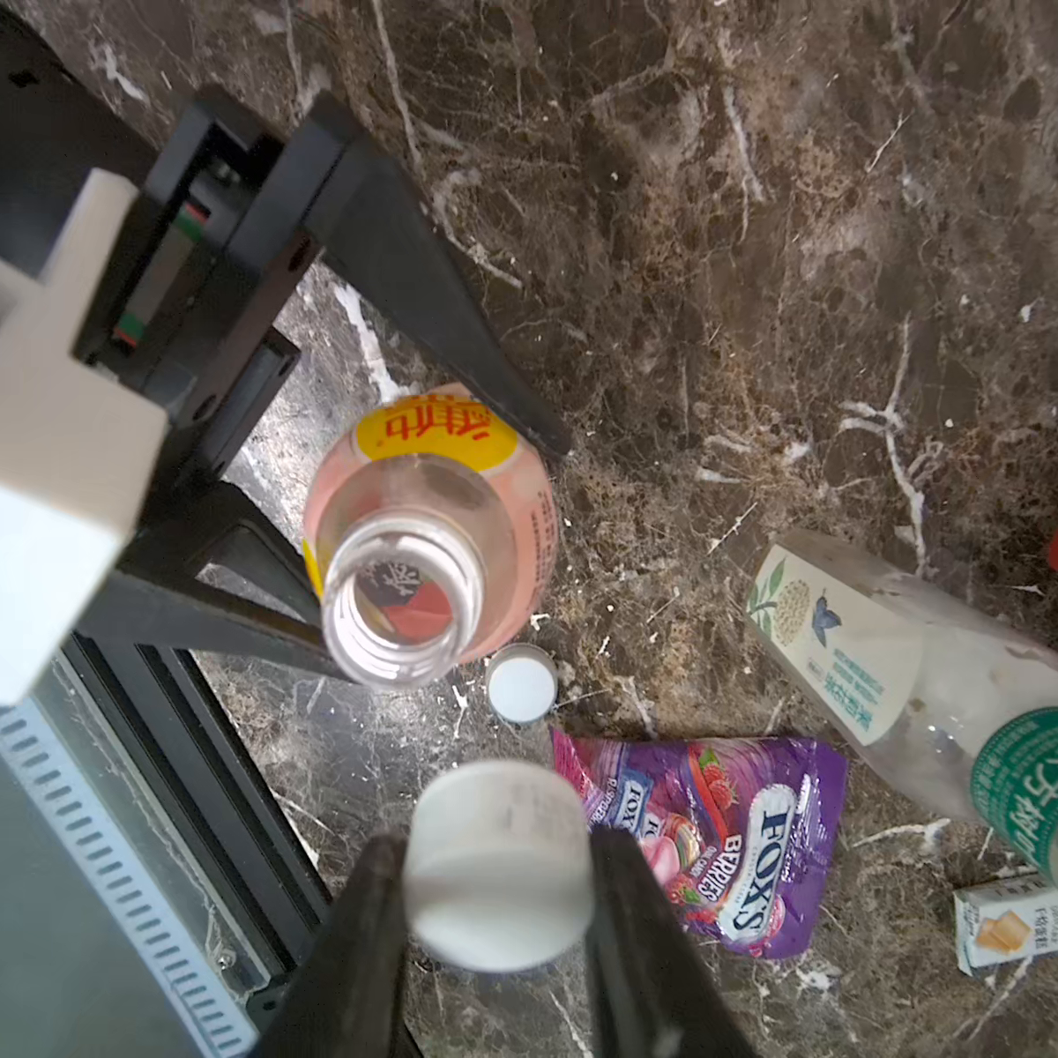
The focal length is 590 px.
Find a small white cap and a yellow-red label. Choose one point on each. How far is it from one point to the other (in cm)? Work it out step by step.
Small white cap: pixel (523, 670), depth ≈ 32.4 cm
Yellow-red label: pixel (435, 424), depth ≈ 13.9 cm
Difference across the image ≈ 10.0 cm
Depth difference = 32.4 - 13.9 = 18.5 cm
Distance = sqrt(difference across the image^2 + depth difference^2) = sqrt(10.0^2 + 18.5^2) = 21.0 cm
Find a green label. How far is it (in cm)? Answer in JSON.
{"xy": [1052, 755], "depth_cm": 16.0}
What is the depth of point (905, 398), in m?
0.298
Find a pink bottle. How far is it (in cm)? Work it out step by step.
Pixel: (428, 516)
Edges: (397, 402), (462, 661)
Size in pixels = sqrt((462 - 397)^2 + (661 - 402)^2) = 267 px
Real size ≈ 5.9 cm
Distance from the camera = focal length * real size / size in pixels = 590 * 5.9 / 267 = 13.0 cm
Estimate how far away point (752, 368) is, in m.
0.295
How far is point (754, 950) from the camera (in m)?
0.356
